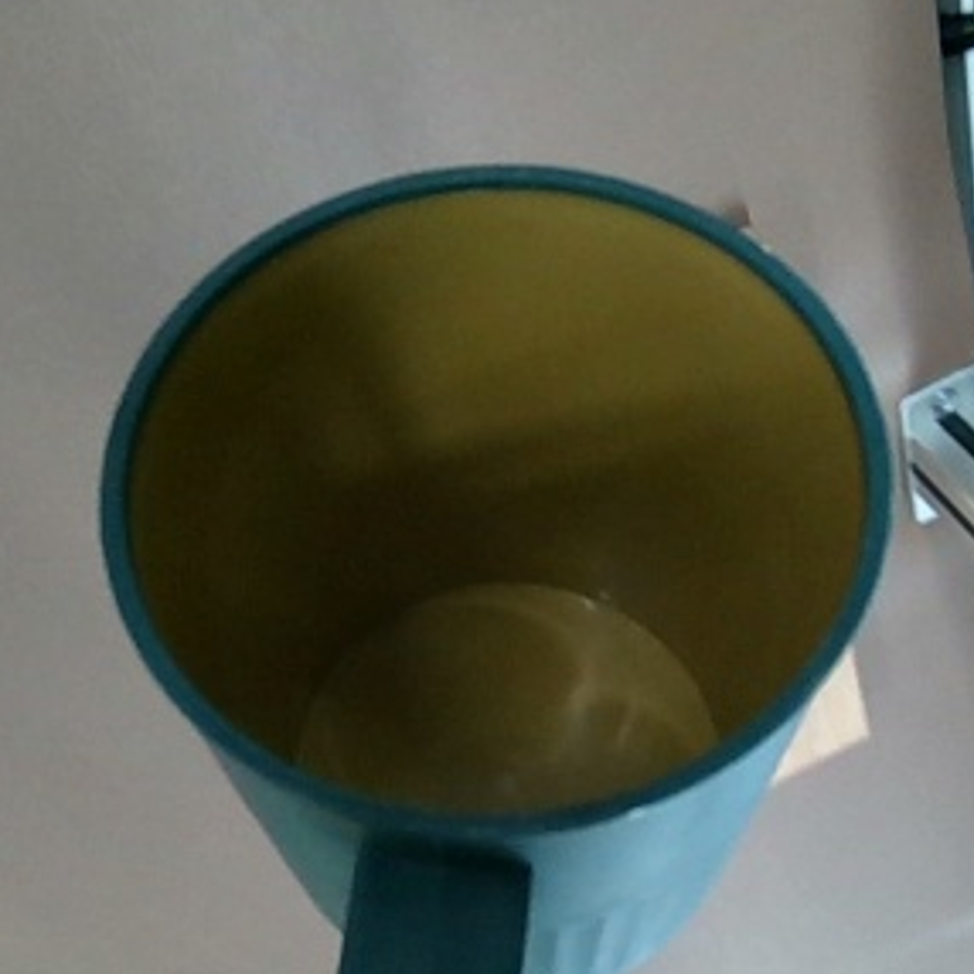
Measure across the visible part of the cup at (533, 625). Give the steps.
Actual size ≈ 7.3 cm
Edges: (220, 758), (888, 476)
Size in the image = √((888 − 220)² + (758 − 476)²) = 725 px
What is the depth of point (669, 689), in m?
0.202
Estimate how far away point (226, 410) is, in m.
0.158
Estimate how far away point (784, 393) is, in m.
0.152
